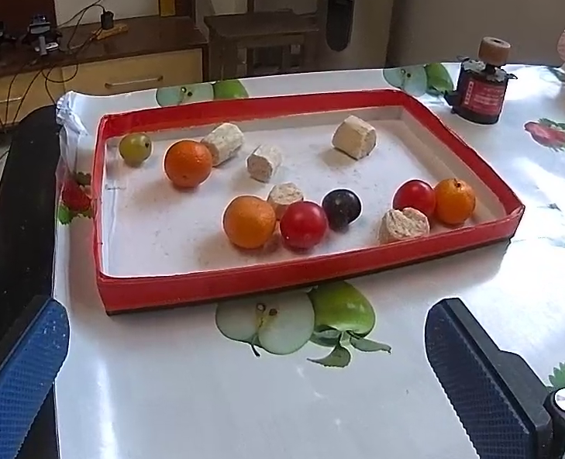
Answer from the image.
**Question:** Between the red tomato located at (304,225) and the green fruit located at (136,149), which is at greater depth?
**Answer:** The green fruit is the more distant one.

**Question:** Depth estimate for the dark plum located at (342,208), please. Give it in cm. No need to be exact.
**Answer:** About 33 cm from the camera.

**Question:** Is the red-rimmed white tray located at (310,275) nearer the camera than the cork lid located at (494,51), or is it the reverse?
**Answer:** It looks like the red-rimmed white tray is nearer.

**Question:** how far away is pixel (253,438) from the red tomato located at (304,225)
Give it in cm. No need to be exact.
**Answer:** ~14 cm

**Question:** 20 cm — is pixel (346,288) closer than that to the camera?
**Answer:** no

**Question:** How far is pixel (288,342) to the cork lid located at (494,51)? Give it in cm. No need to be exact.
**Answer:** About 37 cm, straight-line.

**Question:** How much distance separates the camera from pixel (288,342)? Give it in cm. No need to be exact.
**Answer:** 26 cm from the camera.

